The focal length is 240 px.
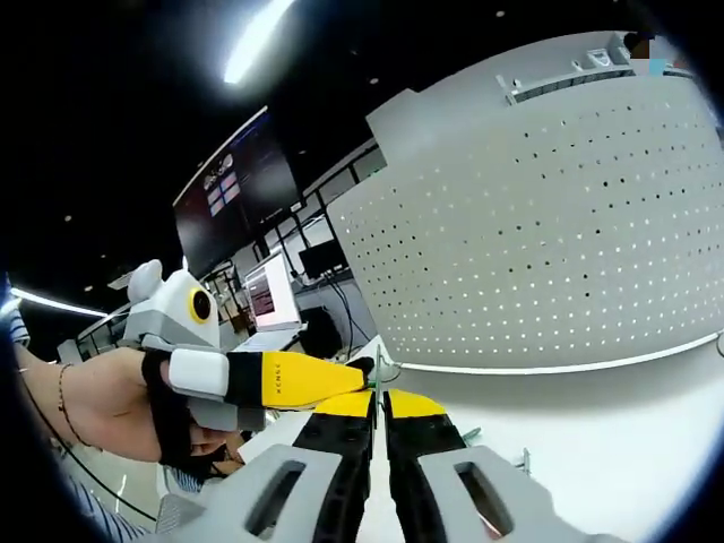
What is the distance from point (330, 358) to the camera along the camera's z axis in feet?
8.088

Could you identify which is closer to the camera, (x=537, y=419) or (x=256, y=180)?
(x=537, y=419)

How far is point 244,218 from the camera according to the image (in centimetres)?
60.6

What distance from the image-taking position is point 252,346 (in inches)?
27.90

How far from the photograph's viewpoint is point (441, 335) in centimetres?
39.3

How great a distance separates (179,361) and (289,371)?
0.182 feet

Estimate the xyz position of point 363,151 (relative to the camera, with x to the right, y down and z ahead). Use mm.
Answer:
(-202, -2081, 3540)

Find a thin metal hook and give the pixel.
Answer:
(378, 376)

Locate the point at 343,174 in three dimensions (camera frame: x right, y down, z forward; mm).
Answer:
(-595, -1876, 4055)

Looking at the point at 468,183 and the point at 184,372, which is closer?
the point at 184,372

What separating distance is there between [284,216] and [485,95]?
8.906ft

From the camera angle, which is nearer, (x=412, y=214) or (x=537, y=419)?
(x=537, y=419)

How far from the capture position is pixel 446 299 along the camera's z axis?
359 millimetres

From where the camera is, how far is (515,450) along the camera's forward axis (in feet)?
0.633

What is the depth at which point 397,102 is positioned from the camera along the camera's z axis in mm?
2485

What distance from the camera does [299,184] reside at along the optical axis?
1.808ft

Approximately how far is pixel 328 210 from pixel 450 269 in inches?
10.28

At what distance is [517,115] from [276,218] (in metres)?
0.583
